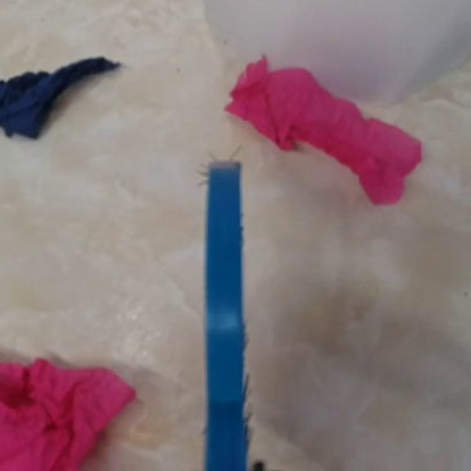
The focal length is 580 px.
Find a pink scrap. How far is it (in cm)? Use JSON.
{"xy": [324, 130], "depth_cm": 28.0}
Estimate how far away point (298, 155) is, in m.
0.283
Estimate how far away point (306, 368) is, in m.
0.235
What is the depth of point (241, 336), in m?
0.114
